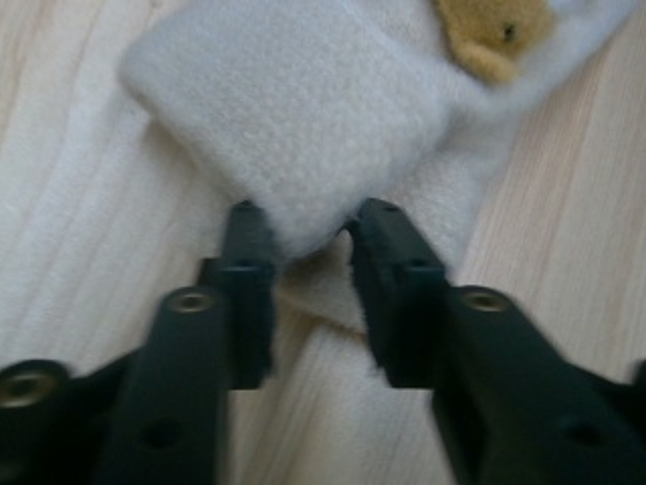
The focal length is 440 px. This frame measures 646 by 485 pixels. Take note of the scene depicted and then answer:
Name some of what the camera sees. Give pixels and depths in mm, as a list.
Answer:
- folded cream cuff (301, 122): 100 mm

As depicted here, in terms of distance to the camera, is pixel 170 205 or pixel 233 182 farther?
pixel 170 205

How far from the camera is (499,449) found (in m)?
0.057

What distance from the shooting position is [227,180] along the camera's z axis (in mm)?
99

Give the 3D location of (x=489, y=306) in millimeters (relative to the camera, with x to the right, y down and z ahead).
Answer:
(28, 11, 76)

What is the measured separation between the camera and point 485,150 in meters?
0.129

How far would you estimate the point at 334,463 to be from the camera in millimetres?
117

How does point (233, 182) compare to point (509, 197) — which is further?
point (509, 197)

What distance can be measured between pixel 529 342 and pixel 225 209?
0.087m

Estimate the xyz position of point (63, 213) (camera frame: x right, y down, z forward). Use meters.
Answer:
(-0.073, -0.008, 0.117)

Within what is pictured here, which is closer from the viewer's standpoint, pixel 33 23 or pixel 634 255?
pixel 33 23

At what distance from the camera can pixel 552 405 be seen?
0.055m

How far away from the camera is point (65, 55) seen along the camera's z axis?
0.422 ft

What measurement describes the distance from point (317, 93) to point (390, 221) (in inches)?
1.36

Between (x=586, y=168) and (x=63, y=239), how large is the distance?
169 millimetres

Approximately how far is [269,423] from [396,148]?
78mm

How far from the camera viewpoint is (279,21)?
0.341 feet

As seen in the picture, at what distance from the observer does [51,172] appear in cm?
11.9
